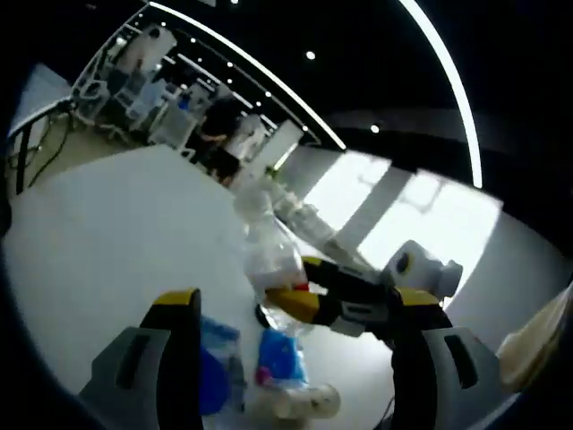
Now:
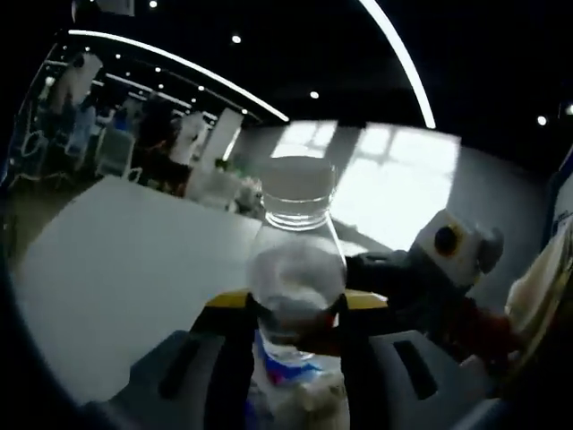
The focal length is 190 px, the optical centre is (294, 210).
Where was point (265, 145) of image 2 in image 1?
[318, 167]
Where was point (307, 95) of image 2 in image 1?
[368, 128]
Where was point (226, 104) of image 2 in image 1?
[288, 116]
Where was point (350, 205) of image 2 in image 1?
[383, 246]
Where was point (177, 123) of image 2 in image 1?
[239, 121]
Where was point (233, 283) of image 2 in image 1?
hidden
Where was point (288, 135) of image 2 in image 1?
[342, 163]
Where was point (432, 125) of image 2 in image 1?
[479, 185]
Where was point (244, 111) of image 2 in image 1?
[305, 128]
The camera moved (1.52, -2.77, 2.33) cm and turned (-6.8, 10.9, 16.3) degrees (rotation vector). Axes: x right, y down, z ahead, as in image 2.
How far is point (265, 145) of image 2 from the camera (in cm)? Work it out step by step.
Match in image 1: (318, 167)
Lens distortion: small
With the camera's turn undone = (318, 167) rotated by (6.8, -10.9, -16.3) degrees = (266, 143)
Disparity in y = 143 − 145 = -2 px, too small to triangulate
Depth ≈ 485.2 cm
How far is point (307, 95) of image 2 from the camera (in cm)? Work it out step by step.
Match in image 1: (368, 128)
Lens distortion: too large to triangulate
Depth ≈ 330.8 cm
